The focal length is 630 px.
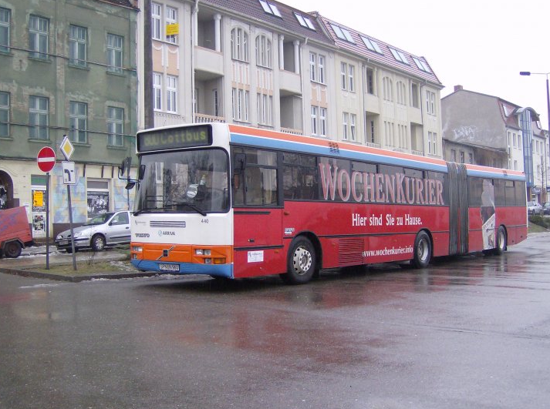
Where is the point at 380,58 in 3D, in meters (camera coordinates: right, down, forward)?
(8.34, -11.50, 50.09)

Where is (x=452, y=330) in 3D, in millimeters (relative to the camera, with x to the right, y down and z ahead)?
(2164, 1534, 7680)

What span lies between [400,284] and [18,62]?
23189 mm

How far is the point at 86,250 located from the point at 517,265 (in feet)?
51.5

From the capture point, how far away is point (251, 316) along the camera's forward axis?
8.89 m

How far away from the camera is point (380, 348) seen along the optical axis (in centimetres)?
668

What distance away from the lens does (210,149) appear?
11794 millimetres

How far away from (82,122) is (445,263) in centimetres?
1998

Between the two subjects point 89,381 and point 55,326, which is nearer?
point 89,381

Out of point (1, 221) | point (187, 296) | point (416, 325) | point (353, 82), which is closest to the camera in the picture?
point (416, 325)

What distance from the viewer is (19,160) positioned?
29.1 metres

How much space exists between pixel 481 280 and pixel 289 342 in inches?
302

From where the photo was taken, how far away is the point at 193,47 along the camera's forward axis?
1350 inches

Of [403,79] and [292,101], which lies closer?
[292,101]

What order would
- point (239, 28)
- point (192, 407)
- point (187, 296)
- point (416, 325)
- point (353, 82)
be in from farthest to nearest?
point (353, 82)
point (239, 28)
point (187, 296)
point (416, 325)
point (192, 407)

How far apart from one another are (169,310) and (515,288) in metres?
6.55

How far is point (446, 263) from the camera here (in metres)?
19.2

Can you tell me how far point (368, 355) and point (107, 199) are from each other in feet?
92.5

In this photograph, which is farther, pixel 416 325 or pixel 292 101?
pixel 292 101

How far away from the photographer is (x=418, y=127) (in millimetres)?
55174

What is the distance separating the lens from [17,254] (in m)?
23.0

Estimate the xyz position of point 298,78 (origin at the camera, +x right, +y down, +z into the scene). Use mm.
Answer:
(1551, -8142, 41172)

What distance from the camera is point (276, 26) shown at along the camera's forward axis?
128 feet
